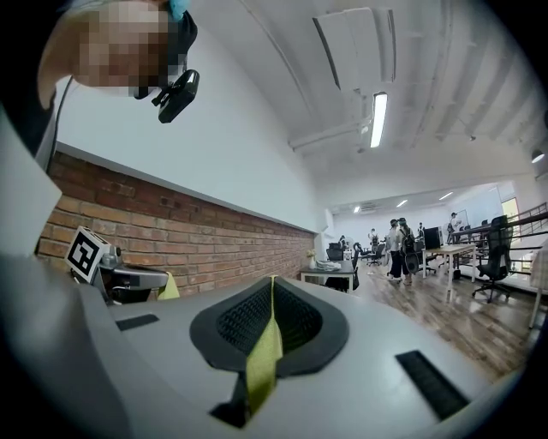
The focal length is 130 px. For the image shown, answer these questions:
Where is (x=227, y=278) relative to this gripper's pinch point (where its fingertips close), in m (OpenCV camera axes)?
(-0.321, 0.375, 0.715)

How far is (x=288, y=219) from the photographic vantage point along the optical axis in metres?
1.516

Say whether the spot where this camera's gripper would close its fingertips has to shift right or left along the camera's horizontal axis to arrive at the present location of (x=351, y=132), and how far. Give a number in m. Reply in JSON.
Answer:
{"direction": "right", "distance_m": 1.209}

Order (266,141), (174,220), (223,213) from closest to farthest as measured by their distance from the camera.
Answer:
(174,220) < (223,213) < (266,141)

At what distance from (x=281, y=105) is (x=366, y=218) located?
20.753 ft

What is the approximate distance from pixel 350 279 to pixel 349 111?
271.4 centimetres

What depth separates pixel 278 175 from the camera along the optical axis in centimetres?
145.0

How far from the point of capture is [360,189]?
2917 mm

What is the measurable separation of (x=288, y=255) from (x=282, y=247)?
212 mm

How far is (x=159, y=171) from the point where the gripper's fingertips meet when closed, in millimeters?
616

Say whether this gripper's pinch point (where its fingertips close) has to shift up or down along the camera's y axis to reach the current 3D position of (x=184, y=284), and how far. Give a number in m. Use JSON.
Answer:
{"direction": "down", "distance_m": 0.307}

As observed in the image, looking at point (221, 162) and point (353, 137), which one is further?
point (353, 137)

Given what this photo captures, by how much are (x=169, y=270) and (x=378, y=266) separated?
6.432 meters

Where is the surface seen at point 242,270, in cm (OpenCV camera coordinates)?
(-25.0, 42.4, 96.0)

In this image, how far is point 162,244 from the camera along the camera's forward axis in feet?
1.650

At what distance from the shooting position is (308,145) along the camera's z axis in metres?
1.995

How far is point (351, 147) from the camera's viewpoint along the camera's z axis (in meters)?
2.296

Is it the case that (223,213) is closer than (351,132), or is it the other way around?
(223,213)

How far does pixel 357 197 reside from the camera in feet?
9.625

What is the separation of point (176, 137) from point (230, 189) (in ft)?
1.381

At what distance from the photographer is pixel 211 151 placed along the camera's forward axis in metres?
0.676

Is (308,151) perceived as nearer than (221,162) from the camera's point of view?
No

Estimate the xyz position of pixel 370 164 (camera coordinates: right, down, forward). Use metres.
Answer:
(2.549, -1.396, 2.846)

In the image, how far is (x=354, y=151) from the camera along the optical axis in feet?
7.603

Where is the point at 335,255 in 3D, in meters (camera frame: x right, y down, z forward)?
(1.516, 0.960, 2.989)

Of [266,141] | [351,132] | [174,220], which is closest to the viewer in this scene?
[174,220]

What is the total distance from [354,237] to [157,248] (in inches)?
279.07
